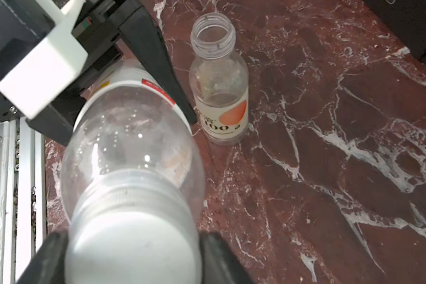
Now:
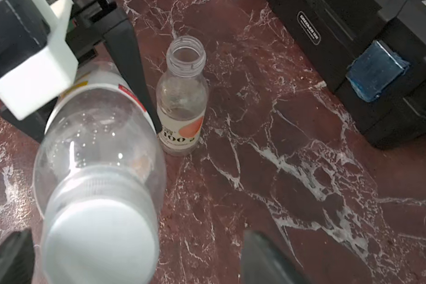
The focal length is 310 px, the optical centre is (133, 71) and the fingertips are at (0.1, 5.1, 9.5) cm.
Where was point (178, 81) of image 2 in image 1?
[211, 65]
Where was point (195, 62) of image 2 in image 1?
[221, 41]
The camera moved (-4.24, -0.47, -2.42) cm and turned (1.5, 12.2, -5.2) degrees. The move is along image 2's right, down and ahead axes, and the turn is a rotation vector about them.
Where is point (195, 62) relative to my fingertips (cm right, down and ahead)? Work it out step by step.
Match in image 1: (221, 41)
Lens distortion: small
Corrected for the turn = (221, 41) rotated by (-1.5, -12.2, 5.2) degrees = (155, 55)
Disparity in x = 155 - 195 = -40 px
Pixels from centre = 155 - 133 = 22 px
Depth = (focal length · move right - pixels from centre · move ahead) / disparity = (310 · (-4.24) - 22 · (-2.42)) / (-40) = (-1314.4 - (-53.24)) / (-40) = -1261.16 / (-40) = 31.5 cm
Right of the camera ≈ 6.2 cm
Down from the camera ≈ -0.8 cm
Offset = (right, down, depth) - fingertips = (6.2, -0.8, 31.5) - (0.1, 5.1, 9.5) = (6.1, -5.9, 22.0) cm
Is that point where the fingertips would close? no
